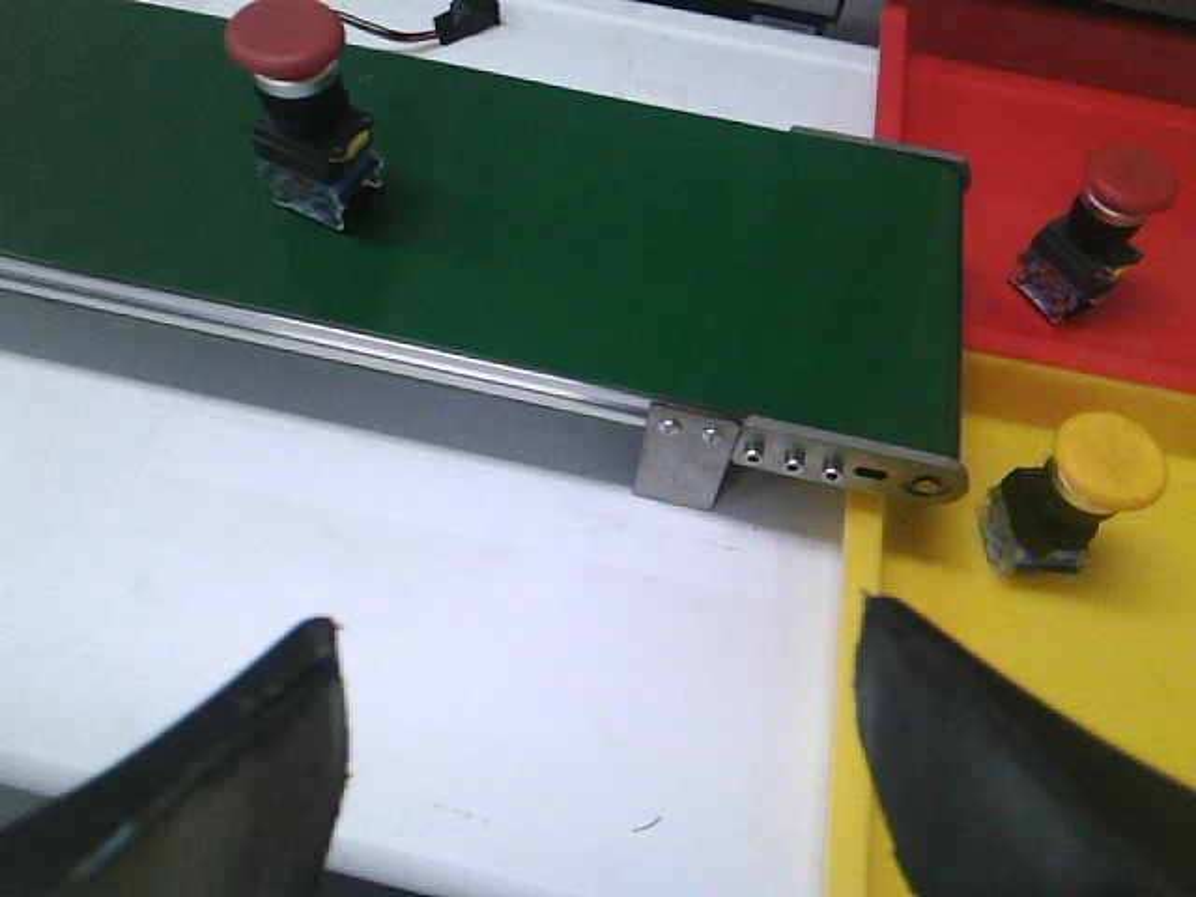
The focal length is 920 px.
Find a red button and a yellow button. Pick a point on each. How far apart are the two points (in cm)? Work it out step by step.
Red button: at (281, 38), depth ~ 29.9 cm
Yellow button: at (1110, 466), depth ~ 31.4 cm
Difference across the image ~ 30.9 cm
Depth difference = 31.4 - 29.9 = 1.5 cm
Straight-line distance = sqrt(difference across the image**2 + depth difference**2) = sqrt(30.9**2 + 1.5**2) = 30.9 cm
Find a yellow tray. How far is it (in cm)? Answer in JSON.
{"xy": [1097, 640], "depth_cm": 35.9}
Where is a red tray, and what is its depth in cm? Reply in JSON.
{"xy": [1011, 85], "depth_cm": 53.1}
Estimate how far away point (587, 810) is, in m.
0.32
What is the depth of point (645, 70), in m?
0.52
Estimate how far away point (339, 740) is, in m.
0.11
